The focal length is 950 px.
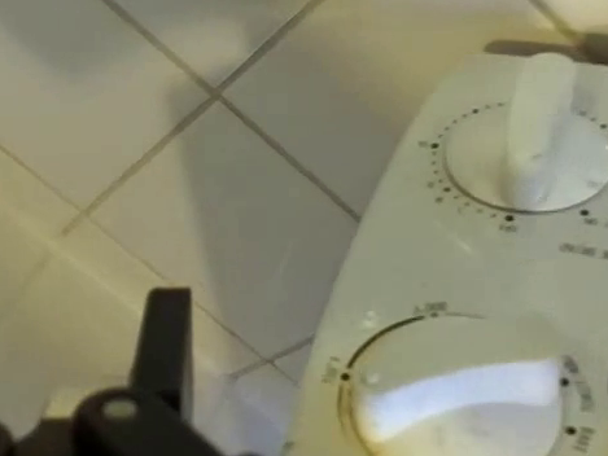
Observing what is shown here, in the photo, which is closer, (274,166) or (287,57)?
(287,57)

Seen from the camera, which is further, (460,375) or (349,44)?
(349,44)

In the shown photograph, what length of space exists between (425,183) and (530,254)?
0.108 feet

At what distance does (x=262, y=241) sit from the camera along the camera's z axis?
0.402 metres

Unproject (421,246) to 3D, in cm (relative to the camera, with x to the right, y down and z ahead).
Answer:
(2.7, 0.4, 21.9)

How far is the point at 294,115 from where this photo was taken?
0.343 meters

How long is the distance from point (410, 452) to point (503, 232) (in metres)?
0.062

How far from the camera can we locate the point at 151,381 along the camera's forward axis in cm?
12.8

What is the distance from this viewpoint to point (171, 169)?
1.268ft

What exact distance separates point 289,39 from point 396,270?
0.130m

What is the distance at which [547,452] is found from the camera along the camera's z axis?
180 millimetres

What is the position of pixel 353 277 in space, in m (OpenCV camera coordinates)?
(0.011, 0.011, 0.215)

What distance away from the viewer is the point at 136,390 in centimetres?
12.4

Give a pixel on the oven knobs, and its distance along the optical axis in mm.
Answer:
(460,415), 181 mm

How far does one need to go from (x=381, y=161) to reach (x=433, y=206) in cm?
12.0

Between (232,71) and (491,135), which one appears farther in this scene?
(232,71)

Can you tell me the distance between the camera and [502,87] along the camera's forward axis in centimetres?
25.7

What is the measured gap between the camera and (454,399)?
0.595 ft
